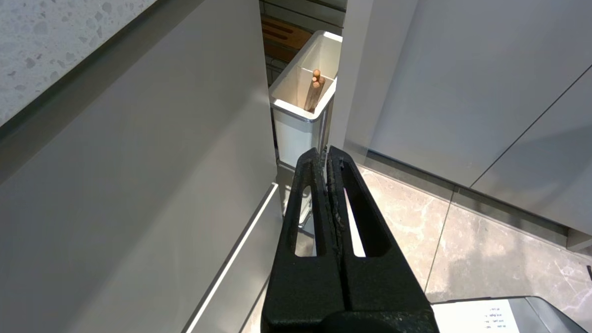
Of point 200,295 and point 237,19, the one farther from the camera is point 200,295.
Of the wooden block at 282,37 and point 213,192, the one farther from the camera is the wooden block at 282,37.
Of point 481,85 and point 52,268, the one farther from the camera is point 481,85.
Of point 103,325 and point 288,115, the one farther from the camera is point 288,115.
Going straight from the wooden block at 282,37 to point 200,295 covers 384 mm.
